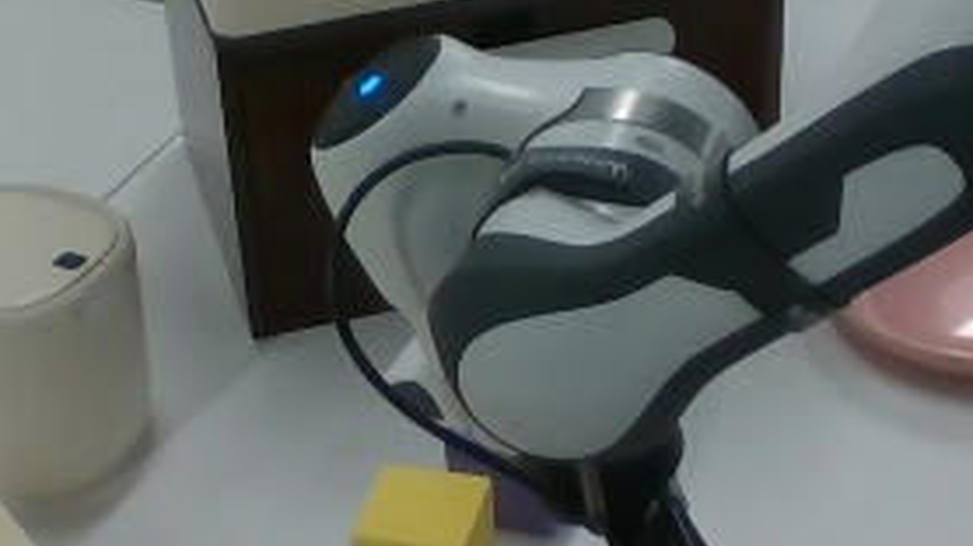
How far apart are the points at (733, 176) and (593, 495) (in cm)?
26.6
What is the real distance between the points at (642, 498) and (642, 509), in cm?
0.5
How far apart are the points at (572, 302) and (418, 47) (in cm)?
16.3
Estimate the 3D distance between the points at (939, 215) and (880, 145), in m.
0.032
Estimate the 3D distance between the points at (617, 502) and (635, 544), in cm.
2.5
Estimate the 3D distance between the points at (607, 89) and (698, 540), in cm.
31.7
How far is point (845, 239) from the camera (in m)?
0.700
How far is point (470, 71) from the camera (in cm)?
85.4
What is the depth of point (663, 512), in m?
0.975
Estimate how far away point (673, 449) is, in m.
0.952
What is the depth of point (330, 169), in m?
0.864
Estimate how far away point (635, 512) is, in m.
0.945
